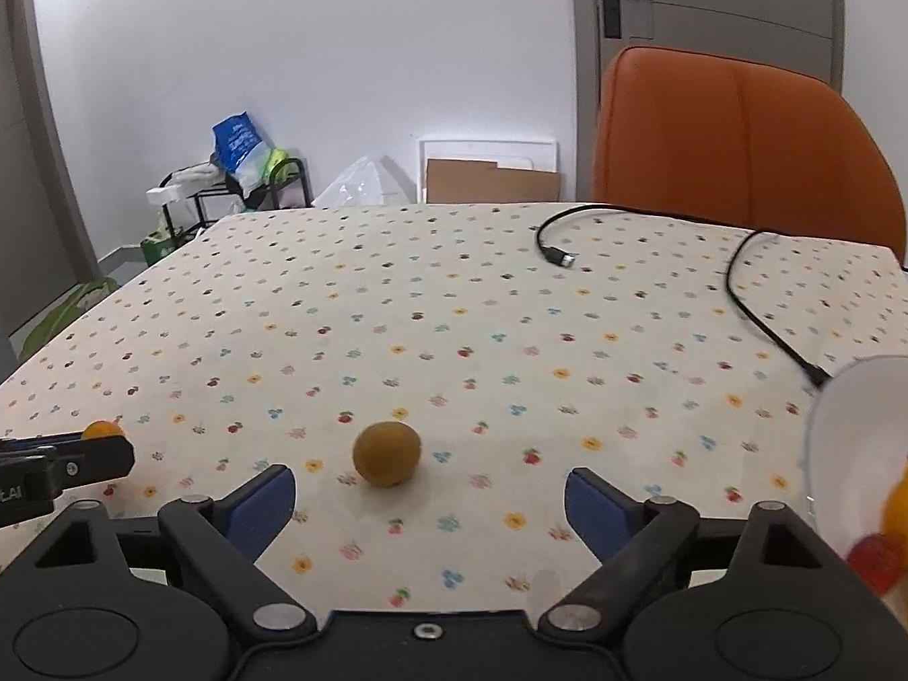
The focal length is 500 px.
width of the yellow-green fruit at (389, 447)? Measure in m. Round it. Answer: It's about 0.03 m across.
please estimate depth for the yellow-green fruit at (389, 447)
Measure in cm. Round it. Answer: 19 cm or so.
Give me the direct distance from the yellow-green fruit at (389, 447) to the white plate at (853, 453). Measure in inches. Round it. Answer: Just about 8 in.
